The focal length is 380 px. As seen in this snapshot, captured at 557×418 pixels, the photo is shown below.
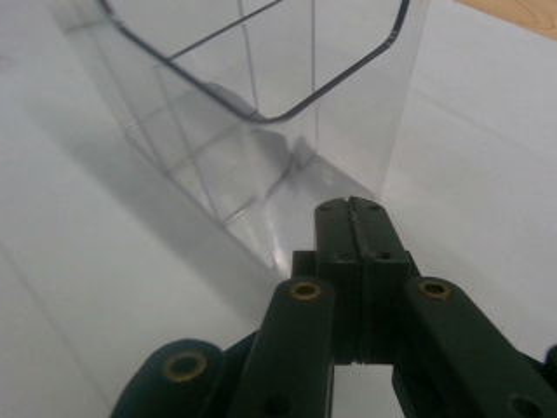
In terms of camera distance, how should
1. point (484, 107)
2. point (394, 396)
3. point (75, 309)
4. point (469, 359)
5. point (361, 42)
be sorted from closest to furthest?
point (469, 359), point (394, 396), point (75, 309), point (484, 107), point (361, 42)

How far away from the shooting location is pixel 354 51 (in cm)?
23.3

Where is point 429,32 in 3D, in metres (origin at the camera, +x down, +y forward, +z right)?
(-0.115, 0.237, 0.098)

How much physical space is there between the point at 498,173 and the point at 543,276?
5.3 centimetres

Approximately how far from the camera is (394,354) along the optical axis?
0.075 meters

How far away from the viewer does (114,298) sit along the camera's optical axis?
15.3 cm

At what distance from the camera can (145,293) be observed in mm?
153

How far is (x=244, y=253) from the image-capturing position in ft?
0.523

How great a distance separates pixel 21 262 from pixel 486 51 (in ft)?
0.884

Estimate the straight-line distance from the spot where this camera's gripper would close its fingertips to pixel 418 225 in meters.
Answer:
0.063

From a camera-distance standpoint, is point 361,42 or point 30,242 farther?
point 361,42

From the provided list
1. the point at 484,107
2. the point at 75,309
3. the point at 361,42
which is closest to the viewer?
the point at 75,309

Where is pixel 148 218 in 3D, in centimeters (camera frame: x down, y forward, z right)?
(0.4, 17.3, -5.7)

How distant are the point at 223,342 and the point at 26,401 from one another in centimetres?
6.7

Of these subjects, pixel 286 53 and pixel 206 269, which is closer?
pixel 206 269

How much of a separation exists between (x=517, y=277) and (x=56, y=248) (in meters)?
0.191

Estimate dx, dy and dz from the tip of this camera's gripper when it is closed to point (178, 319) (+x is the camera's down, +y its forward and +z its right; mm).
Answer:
(35, 35, -56)

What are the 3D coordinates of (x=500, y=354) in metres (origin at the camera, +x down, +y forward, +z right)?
(0.021, 0.052, 0.032)

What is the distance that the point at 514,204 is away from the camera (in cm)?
16.0

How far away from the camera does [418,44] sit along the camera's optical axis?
227 millimetres

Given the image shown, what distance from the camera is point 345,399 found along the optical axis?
125 mm

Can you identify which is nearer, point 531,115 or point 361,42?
point 531,115

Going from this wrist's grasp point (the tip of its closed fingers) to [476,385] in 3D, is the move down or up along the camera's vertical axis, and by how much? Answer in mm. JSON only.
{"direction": "down", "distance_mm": 17}

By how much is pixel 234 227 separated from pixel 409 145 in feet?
0.314

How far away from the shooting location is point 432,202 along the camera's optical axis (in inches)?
6.49

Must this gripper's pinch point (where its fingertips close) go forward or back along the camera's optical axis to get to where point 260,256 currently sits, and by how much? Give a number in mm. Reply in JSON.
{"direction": "forward", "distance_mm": 47}

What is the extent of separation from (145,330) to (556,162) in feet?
0.647
